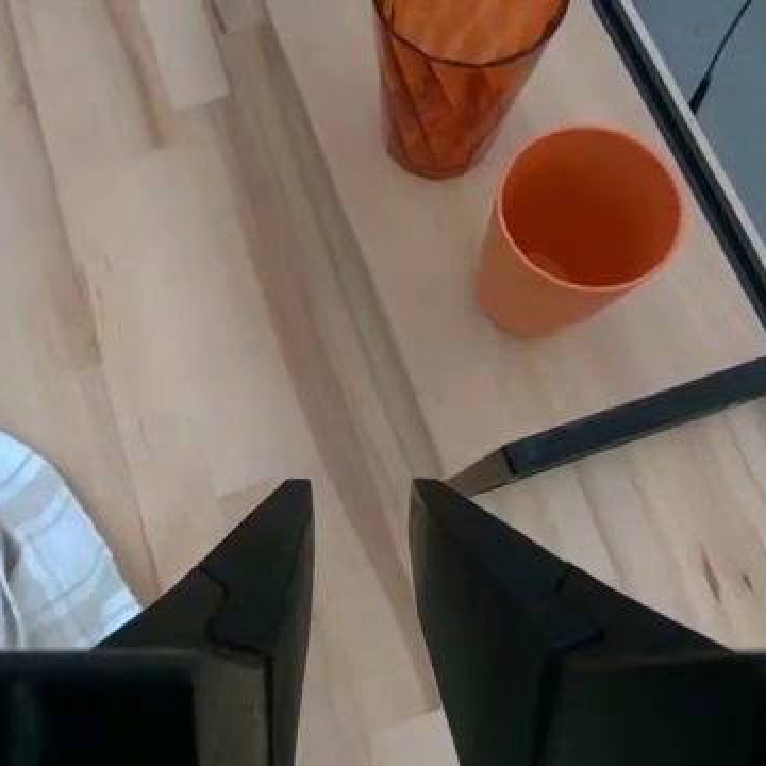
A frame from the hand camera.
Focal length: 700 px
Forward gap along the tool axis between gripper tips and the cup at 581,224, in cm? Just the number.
26.6

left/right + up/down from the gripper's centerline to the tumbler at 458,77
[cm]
5.8 right and 7.8 up

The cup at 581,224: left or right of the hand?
right

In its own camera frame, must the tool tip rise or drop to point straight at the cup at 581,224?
up

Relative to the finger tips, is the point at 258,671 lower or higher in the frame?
lower

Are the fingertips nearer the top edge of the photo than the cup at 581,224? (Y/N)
N

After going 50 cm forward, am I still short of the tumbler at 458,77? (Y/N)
N

